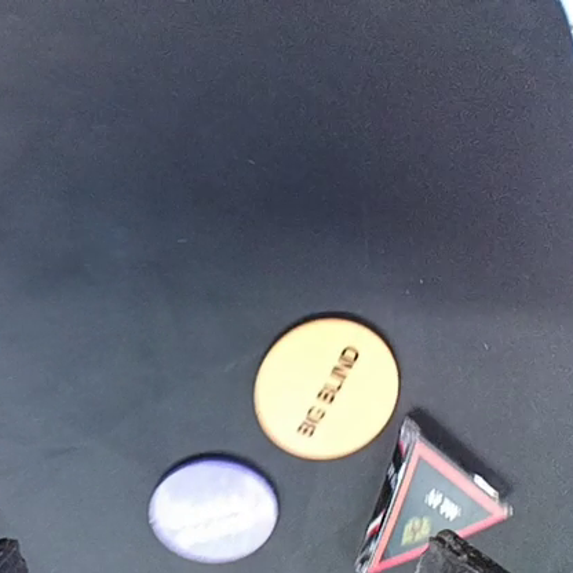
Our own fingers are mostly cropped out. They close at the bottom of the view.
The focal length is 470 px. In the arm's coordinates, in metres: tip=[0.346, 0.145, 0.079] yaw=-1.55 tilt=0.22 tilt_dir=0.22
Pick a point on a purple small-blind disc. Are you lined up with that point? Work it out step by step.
Purple small-blind disc: pixel (214, 506)
Where the gripper would land: (231, 435)
Gap right in the picture ~ -0.007 m
Gap up in the picture ~ -0.030 m
Picture right, in the arm's axes = (cos(yaw), sin(yaw)) = (cos(-1.55), sin(-1.55)) = (0.021, -1.000)
Picture up, in the arm's axes = (-sin(yaw), cos(yaw)) = (1.000, 0.021)
Move = gap right * picture right + gap up * picture up = -0.007 * (0.021, -1.000) + (-0.030) * (1.000, 0.021) = (-0.030, 0.006) m
New position = tip + move = (0.346, 0.145) + (-0.030, 0.006) = (0.316, 0.151) m
Distance to move = sqrt((-0.030)**2 + 0.006**2) = 0.031 m
Lined up (within 0.02 m)? 0.031 >= 0.02, so no
